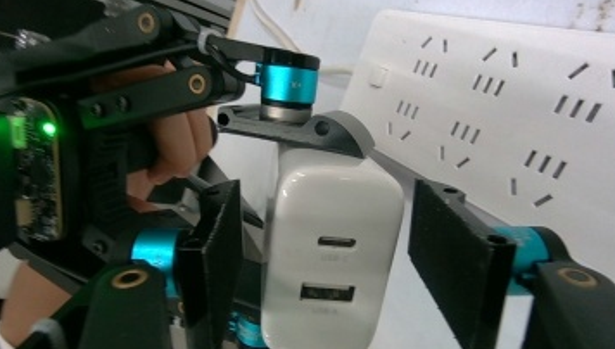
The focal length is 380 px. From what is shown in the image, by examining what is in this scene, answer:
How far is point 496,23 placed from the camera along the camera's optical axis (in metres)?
0.194

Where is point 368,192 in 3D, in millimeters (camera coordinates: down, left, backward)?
(3, -10, -65)

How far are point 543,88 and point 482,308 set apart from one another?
0.414 feet

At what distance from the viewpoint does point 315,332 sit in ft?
0.234

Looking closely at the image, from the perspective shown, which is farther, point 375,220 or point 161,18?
point 161,18

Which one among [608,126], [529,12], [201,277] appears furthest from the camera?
[529,12]

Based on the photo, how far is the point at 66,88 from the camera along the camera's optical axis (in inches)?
4.14

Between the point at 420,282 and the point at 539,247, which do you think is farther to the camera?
the point at 420,282

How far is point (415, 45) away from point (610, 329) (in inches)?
7.59

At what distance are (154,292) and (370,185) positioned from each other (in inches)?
1.97

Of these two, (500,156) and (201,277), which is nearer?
(201,277)

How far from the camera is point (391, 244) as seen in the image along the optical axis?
0.067 m

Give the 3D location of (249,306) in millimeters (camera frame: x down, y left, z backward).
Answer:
(33, 15, -93)

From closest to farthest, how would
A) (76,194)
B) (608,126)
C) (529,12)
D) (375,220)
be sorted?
(375,220)
(76,194)
(608,126)
(529,12)

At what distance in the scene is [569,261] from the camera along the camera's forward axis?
9.8cm

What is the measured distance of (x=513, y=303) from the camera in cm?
19.4

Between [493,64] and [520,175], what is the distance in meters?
0.058

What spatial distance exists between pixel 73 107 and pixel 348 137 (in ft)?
0.264

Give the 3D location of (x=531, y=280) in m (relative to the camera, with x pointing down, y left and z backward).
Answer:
(0.027, -0.056, -0.096)

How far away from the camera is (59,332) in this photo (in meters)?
0.071

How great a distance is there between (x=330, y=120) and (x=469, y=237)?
4.6 centimetres

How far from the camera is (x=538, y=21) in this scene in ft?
0.675

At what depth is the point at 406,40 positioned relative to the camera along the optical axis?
23.7cm
